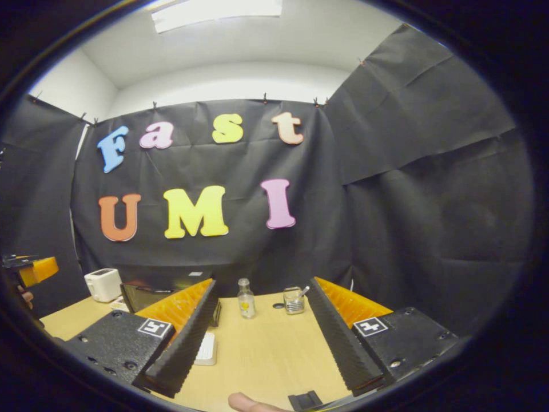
If you stretched a string from the oven located at [141, 294] straight to point [174, 202], how long would it be?
A. 16.0 inches
B. 24.0 inches
C. 35.8 inches
D. 53.4 inches
B
At what distance from the camera does point [267, 168] appear?
A. 63.1 inches
B. 42.2 inches
C. 140.8 inches
D. 94.2 inches
B
what is distance of the oven located at [141, 294] to the camera
A. 87.2 inches
B. 18.8 inches
C. 40.5 inches
D. 187.7 inches
B
Need to know the nearer one: point [306, 303] or point [291, 117].
A. point [306, 303]
B. point [291, 117]
A
Could you work out the distance between point [267, 168] and point [291, 117]?
A. 13.6 inches
B. 19.9 inches
B
How far is point [239, 182] located from point [195, 106]?
A. 29.6 inches
B. 56.8 inches
C. 108.9 inches
A
Please tell me the depth of point [195, 106] as seen from the camera.
A. 57.8 inches
B. 41.1 inches
B
Using depth, how far is point [306, 303] from point [289, 181]?
A. 29.6 inches
B. 17.1 inches
A
